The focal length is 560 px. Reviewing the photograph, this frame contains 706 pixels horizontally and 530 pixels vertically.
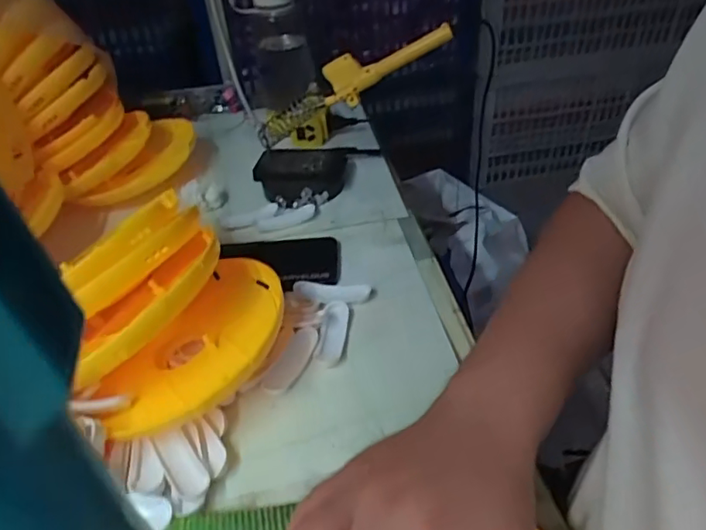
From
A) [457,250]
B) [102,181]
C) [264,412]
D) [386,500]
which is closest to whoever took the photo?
[386,500]

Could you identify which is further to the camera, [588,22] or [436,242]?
[588,22]

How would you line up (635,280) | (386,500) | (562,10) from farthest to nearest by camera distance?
(562,10) > (635,280) > (386,500)

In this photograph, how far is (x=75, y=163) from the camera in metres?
0.655

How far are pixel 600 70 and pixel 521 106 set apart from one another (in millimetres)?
250

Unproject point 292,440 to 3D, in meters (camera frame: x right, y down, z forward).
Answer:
(-0.044, 0.126, 0.401)

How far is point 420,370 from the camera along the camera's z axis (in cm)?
45.6

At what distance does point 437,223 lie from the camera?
102.8cm

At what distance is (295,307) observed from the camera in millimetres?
500

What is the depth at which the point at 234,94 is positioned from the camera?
0.868 m

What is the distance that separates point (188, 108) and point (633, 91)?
4.679 feet

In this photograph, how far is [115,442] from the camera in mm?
382

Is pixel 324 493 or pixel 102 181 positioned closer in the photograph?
pixel 324 493

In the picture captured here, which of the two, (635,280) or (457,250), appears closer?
(635,280)

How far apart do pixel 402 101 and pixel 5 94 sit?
44.37 inches

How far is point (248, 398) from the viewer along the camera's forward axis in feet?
1.402

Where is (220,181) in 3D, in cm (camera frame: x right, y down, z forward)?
(-16.3, -10.2, 68.3)

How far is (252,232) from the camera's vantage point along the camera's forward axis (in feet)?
2.021

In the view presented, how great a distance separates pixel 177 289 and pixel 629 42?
1.669m

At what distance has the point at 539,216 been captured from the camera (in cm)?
187.0

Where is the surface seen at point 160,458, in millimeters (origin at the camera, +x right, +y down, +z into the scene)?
(-133, 134, 385)

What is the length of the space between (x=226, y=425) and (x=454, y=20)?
4.517ft

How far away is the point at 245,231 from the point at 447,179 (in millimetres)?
553
